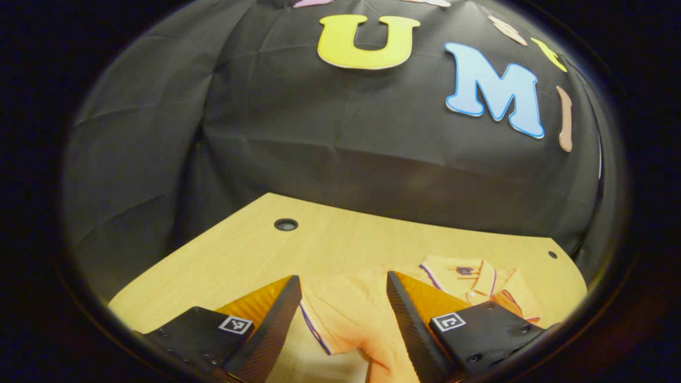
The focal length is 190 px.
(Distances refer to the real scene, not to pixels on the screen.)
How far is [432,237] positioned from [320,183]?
37.1 centimetres

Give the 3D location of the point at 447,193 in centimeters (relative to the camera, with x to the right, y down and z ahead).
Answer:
(30.9, 0.6, 48.7)

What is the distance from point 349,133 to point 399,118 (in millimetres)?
149

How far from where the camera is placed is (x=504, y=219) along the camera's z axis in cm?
46.1

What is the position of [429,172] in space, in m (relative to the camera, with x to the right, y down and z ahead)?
(0.247, -0.062, 0.482)

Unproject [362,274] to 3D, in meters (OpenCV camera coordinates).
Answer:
(0.037, 0.164, 0.300)

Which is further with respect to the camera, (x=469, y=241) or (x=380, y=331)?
(x=469, y=241)

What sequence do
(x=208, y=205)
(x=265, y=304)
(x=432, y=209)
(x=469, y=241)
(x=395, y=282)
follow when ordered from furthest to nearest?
(x=208, y=205) → (x=432, y=209) → (x=469, y=241) → (x=395, y=282) → (x=265, y=304)

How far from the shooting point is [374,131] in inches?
19.32

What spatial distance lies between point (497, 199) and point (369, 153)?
1.481 ft

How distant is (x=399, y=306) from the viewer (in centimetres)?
9.6

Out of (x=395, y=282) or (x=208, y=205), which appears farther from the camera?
(x=208, y=205)

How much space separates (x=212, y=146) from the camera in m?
0.64

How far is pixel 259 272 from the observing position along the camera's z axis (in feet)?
0.88

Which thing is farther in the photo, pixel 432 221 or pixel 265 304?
pixel 432 221

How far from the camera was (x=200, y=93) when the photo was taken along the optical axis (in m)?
0.55

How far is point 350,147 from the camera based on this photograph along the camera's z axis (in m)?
0.52

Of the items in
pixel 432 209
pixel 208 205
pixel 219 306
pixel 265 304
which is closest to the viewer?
pixel 265 304

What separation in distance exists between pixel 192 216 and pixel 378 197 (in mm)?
839

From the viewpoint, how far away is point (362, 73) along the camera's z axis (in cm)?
44.8

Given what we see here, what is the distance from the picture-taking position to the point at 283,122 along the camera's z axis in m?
0.55

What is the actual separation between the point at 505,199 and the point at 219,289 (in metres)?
0.77

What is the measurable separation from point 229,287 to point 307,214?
313 mm
